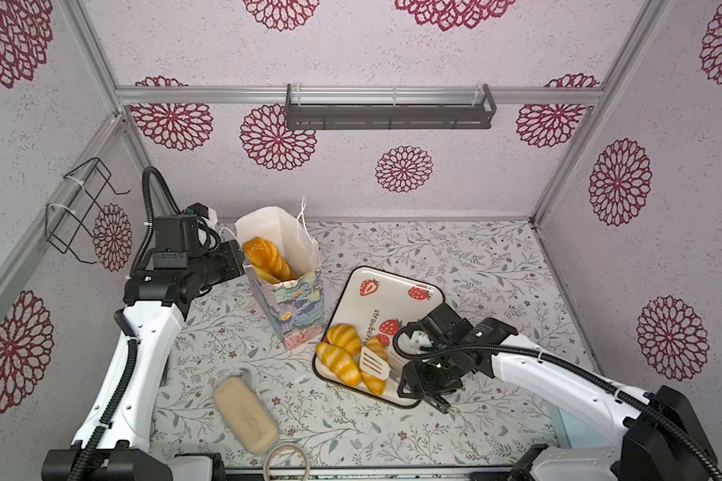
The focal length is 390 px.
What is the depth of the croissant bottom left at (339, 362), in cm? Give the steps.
Endpoints: (319, 342), (359, 382)
Physical size: about 13.0 cm
Size in pixels = sqrt((359 - 319)^2 + (382 - 342)^2) = 57 px
Distance from the camera = focal length * physical size / size in pixels = 390 * 13.0 / 57 = 88.9 cm
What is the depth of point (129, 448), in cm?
40.0
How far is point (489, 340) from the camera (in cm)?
58.7
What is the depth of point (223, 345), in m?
0.97
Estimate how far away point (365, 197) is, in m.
1.23
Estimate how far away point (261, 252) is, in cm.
92.8
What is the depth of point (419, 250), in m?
1.17
